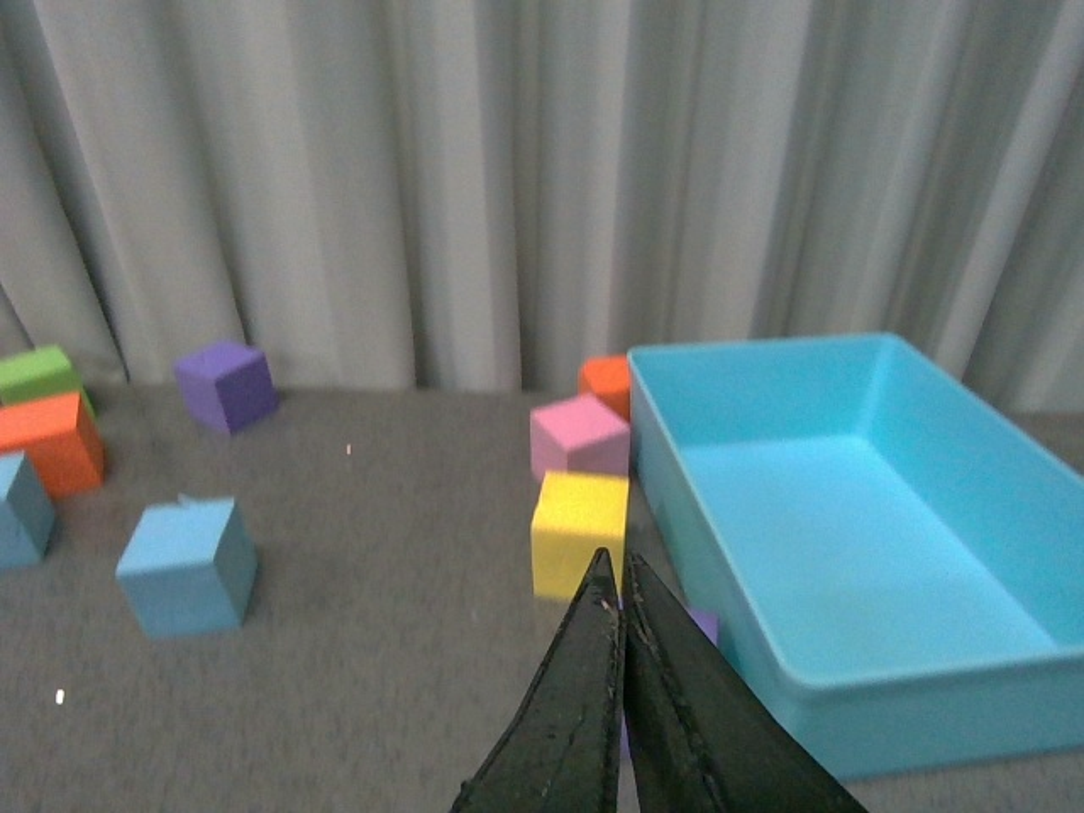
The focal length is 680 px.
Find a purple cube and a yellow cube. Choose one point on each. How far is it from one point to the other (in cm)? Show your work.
Purple cube: at (227, 390), depth: about 60.7 cm
Yellow cube: at (581, 512), depth: about 42.4 cm
Gap in the image plane: about 32.0 cm
Depth gap = 60.7 - 42.4 = 18.3 cm
Distance = sqrt(gap in the image plane^2 + depth gap^2) = sqrt(32.0^2 + 18.3^2) = 36.9 cm
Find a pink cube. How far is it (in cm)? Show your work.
Position in the image: (578, 436)
Edges: (530, 439), (628, 433)
Size in the image = sqrt((628 - 530)^2 + (439 - 433)^2) = 98 px
Actual size: about 7.8 cm
Depth = focal length * actual size / size in the image = 680 * 7.8 / 98 = 54.1 cm
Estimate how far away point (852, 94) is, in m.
0.583
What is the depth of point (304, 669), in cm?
40.2
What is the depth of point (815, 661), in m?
0.403
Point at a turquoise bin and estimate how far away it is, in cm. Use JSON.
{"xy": [878, 537], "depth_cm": 49.2}
